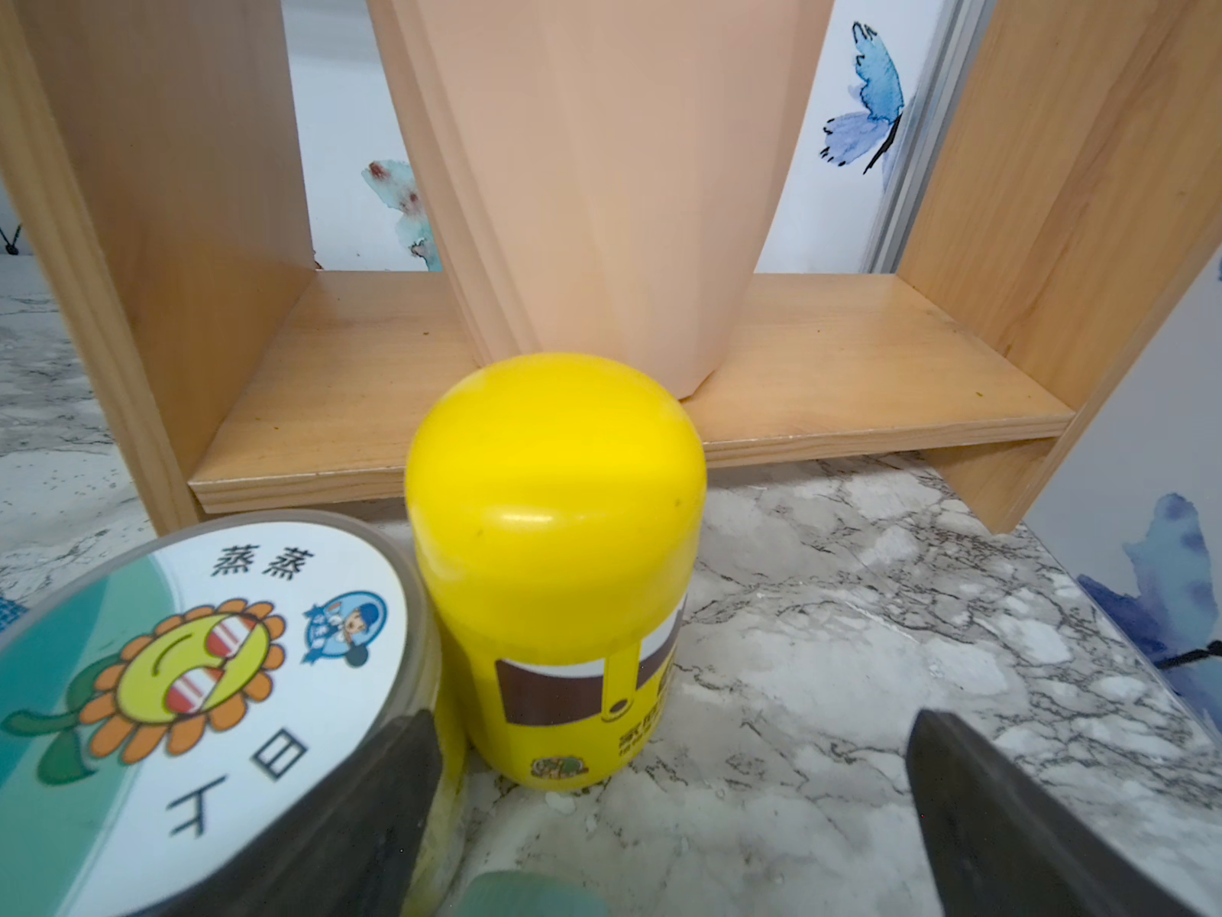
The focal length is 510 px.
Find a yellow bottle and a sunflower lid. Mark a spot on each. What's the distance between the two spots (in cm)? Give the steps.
Yellow bottle: at (557, 555), depth ≈ 10.5 cm
Sunflower lid: at (159, 676), depth ≈ 10.0 cm
Offset in the image plane ≈ 8.0 cm
Depth offset = 10.5 - 10.0 = 0.5 cm
Straight-line distance = √(offset in the image plane² + depth offset²) = √(8.0² + 0.5²) = 8.0 cm
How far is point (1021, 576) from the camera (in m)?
0.262
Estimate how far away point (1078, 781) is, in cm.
19.0
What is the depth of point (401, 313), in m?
0.240
